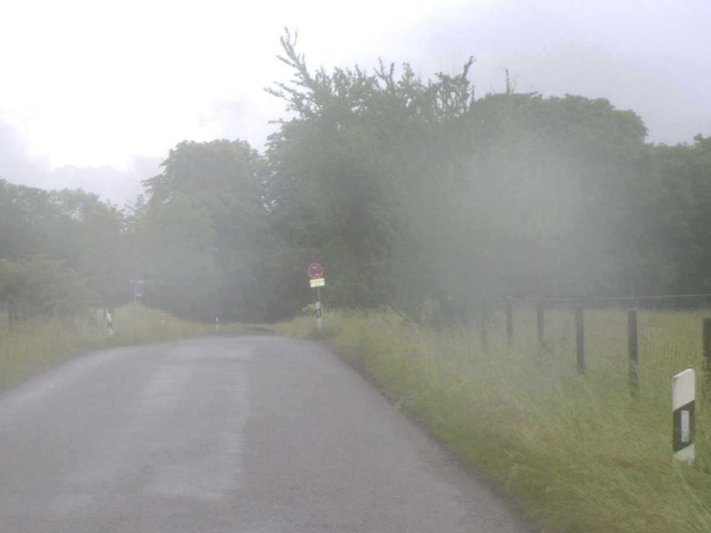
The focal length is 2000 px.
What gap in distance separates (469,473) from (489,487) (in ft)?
2.80

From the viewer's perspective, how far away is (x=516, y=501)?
14.2 metres

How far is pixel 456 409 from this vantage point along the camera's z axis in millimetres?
21164

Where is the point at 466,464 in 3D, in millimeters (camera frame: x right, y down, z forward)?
(914, 1618, 16461)

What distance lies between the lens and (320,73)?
184 ft

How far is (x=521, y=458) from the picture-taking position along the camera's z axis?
54.9 feet

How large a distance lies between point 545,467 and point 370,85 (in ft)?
134

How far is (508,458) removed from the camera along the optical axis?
55.4 feet

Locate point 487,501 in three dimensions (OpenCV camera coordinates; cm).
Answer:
(91, 161, 1379)

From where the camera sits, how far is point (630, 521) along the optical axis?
388 inches

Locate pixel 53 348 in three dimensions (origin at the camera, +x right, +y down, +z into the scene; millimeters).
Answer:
(-5406, 1452, 35699)

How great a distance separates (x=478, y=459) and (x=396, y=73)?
40176 mm

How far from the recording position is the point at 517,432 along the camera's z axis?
1506 cm

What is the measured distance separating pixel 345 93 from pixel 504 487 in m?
41.2

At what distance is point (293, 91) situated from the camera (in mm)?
58819

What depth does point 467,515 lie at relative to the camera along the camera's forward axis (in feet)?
41.9
